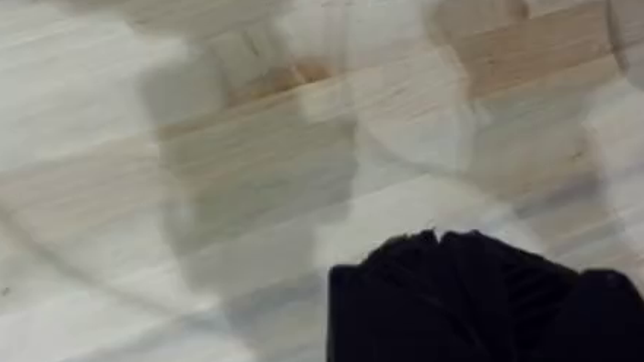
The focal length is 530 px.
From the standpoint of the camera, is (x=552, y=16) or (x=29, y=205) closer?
(x=29, y=205)

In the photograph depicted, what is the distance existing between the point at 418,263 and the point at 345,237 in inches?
9.44

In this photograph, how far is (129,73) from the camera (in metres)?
0.340

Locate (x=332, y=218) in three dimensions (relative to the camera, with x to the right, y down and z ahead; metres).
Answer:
(0.008, 0.029, 0.403)

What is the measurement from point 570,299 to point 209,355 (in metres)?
0.311

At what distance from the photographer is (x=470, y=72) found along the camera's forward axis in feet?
1.335

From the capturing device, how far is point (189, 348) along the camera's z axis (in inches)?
15.56

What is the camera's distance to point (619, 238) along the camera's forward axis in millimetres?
487

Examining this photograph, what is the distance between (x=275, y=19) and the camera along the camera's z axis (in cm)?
35.8

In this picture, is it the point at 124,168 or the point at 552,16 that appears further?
the point at 552,16

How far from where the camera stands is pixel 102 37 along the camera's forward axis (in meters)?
0.331

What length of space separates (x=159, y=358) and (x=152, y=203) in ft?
0.394

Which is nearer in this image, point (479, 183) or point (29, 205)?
point (29, 205)

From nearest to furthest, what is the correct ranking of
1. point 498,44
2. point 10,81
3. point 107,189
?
point 10,81 < point 107,189 < point 498,44

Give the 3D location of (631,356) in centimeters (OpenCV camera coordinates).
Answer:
(7.7, 4.4, 13.2)

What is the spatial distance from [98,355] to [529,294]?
32.6 cm

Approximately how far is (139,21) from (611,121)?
380 millimetres

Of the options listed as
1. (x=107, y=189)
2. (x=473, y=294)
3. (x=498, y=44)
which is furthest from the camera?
(x=498, y=44)

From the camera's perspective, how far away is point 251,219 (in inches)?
15.19

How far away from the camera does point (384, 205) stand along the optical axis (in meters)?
0.413

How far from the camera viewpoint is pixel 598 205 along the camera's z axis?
1.545 ft

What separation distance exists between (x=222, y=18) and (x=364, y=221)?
17.9 centimetres

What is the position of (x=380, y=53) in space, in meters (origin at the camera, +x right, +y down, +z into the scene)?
(0.042, -0.091, 0.383)
